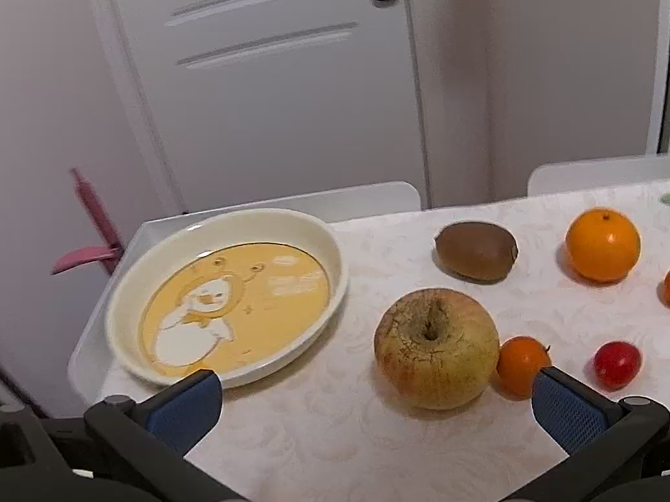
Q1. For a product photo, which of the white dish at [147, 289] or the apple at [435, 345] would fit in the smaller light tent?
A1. the apple

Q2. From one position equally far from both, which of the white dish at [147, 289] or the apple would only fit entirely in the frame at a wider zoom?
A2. the white dish

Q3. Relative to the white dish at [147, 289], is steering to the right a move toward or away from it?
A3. away from

